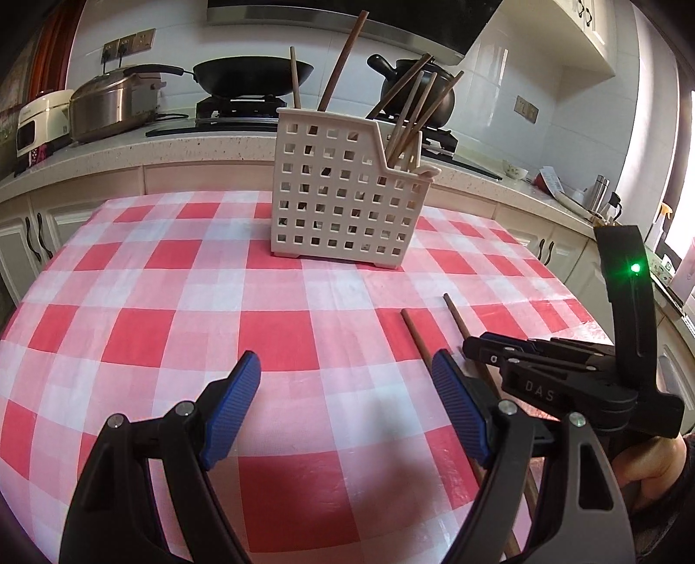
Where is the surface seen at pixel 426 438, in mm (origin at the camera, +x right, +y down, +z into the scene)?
(51, 97, 144)

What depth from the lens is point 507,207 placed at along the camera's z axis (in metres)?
0.541

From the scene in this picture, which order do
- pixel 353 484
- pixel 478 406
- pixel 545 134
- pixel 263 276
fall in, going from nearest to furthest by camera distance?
pixel 478 406
pixel 353 484
pixel 263 276
pixel 545 134

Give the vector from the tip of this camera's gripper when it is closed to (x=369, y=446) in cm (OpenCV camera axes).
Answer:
(1.3, 5.9, 0.6)

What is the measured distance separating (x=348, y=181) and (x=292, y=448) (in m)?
0.209

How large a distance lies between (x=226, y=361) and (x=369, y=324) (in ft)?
0.379

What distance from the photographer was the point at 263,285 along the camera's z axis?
23.2cm

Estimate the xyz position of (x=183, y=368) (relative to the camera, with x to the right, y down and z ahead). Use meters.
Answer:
(-0.109, 0.055, 0.149)

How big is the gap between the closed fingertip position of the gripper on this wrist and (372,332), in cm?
8.4

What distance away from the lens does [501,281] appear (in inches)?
12.86

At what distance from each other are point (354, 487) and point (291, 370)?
0.086m

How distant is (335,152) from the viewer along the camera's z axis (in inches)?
8.15

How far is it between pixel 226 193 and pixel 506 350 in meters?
0.433

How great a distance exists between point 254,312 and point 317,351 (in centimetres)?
6.1

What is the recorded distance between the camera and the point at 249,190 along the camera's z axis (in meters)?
0.409

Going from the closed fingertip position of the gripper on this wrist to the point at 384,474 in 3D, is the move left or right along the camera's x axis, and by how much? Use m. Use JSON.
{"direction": "right", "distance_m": 0.022}

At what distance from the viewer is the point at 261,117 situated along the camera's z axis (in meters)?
0.504

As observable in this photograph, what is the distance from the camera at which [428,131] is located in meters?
0.604

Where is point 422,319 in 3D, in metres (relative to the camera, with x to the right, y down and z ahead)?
(0.069, 0.030, 0.235)

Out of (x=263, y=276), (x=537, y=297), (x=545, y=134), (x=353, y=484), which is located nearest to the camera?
(x=353, y=484)

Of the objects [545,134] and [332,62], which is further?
[545,134]

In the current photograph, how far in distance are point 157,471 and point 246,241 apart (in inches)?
9.68

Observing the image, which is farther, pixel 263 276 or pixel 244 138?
pixel 244 138

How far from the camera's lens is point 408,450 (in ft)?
0.449

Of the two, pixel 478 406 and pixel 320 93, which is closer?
pixel 478 406

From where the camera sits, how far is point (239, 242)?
0.281 metres

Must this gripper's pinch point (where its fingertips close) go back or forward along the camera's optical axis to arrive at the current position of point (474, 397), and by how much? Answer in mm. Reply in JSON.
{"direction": "back", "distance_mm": 48}
